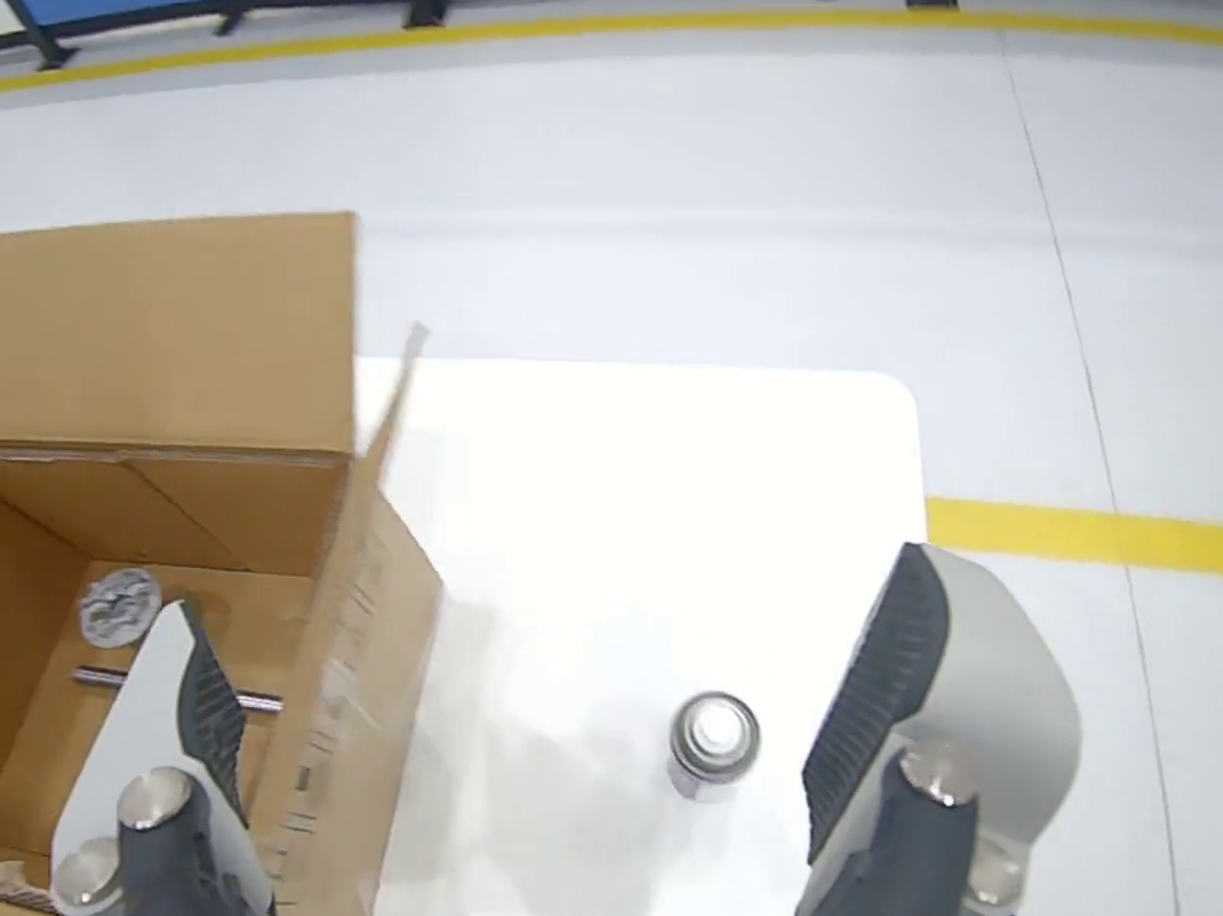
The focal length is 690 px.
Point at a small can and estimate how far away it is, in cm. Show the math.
Position in the image: (716, 743)
Endpoints: (669, 746), (759, 746)
Apparent span = 759 - 669 = 90 px
True span ≈ 4.2 cm
Depth = focal length * true span / apparent span = 690 * 4.2 / 90 = 32.2 cm
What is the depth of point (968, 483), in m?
1.115
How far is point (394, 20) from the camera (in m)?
2.059
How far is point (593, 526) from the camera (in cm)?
48.9
